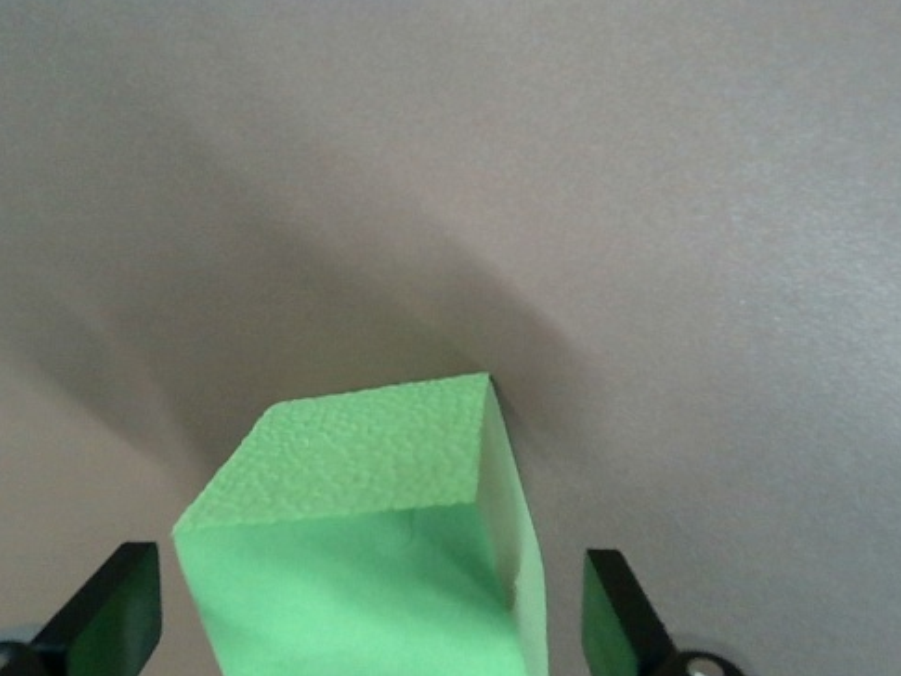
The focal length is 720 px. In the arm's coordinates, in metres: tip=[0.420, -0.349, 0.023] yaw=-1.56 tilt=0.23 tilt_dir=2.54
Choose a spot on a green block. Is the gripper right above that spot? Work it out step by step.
Green block: pixel (357, 454)
Where the gripper would land: (373, 584)
Error right in the picture ≈ -0.001 m
Error up in the picture ≈ 0.036 m
Picture right, in the arm's axes = (cos(yaw), sin(yaw)) = (cos(-1.56), sin(-1.56)) = (0.011, -1.000)
Picture up, in the arm's axes = (-sin(yaw), cos(yaw)) = (1.000, 0.011)
Move = error right × picture right + error up × picture up = -0.001 × (0.011, -1.000) + 0.036 × (1.000, 0.011) = (0.036, 0.001) m
Goal = tip + move = (0.420, -0.349) + (0.036, 0.001) = (0.456, -0.348) m
Distance to move = √(0.036² + 0.001²) = 0.036 m
Lined up (within 0.02 m)? 0.036 ≥ 0.02, so no
